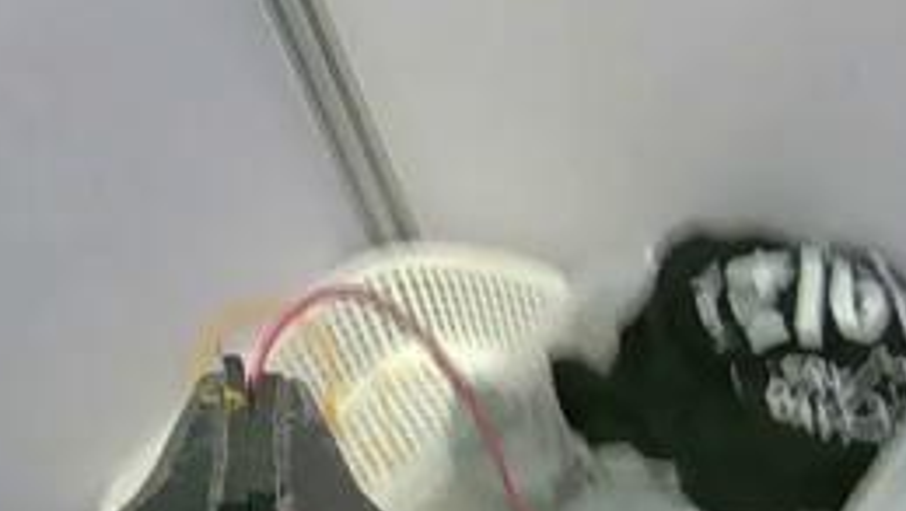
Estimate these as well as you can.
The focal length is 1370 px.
- answer left or right: which way must the black garment at 774,362 move to be horizontally centred in the image?
= left
- For grasp planning: is the width of the black garment at 774,362 more than 300 mm? Yes or no?
= No.
